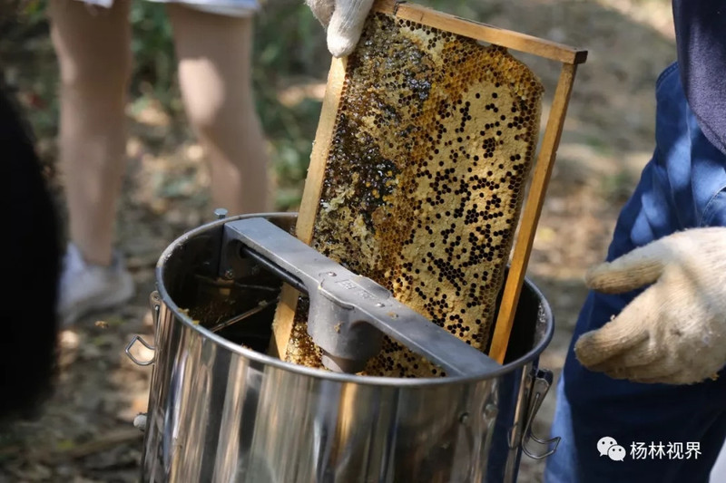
What depth does the camera see the white sneaker at, in meters? Number only. 2.41
how far the metal bracket inside drum at [348, 304] from the metal drum at [316, 406]
I need it in meters. Number only. 0.13
